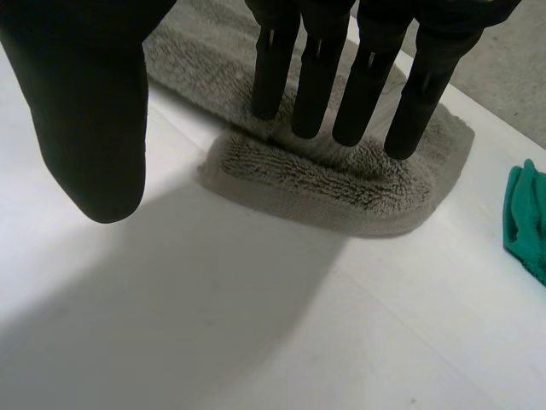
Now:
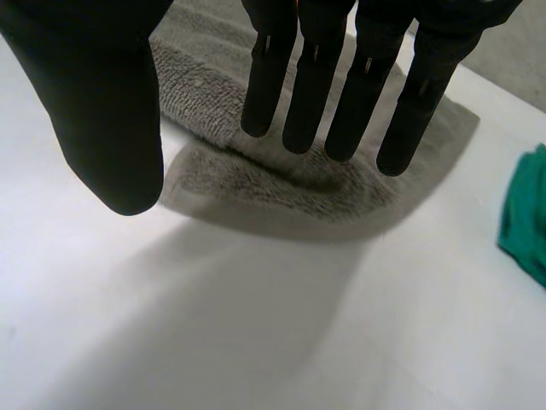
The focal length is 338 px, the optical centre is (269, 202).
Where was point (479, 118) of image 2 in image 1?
[473, 132]
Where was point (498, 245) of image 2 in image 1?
[506, 248]
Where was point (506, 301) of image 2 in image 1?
[520, 300]
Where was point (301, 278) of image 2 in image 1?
[343, 269]
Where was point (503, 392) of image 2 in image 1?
[531, 385]
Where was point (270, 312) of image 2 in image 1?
[319, 300]
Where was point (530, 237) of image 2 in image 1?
[535, 242]
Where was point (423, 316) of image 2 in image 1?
[454, 310]
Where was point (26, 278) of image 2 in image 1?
[71, 253]
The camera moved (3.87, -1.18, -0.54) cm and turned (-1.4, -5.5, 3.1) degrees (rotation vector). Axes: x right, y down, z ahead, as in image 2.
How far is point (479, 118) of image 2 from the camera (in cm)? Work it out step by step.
Same point in image 1: (473, 132)
Lens distortion: small
Without the rotation = (473, 132) rotated by (1.4, 5.5, -3.1) degrees = (517, 106)
Disparity in x = 517 - 479 = 38 px
Pixels from centre = 517 - 269 = 248 px
Depth = (focal length * move right - pixels from centre * move ahead) / disparity = (338 * 3.87 - 248 * (-0.54)) / 38 = (1308.06 - (-133.92)) / 38 = 1441.98 / 38 = 37.9 cm
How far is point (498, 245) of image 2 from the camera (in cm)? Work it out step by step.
Same point in image 1: (506, 248)
Lens distortion: small
Without the rotation = (506, 248) rotated by (1.4, 5.5, -3.1) degrees = (559, 228)
Disparity in x = 559 - 498 = 61 px
Pixels from centre = 559 - 269 = 290 px
Depth = (focal length * move right - pixels from centre * move ahead) / disparity = (338 * 3.87 - 290 * (-0.54)) / 61 = (1308.06 - (-156.6)) / 61 = 1464.66 / 61 = 24.0 cm
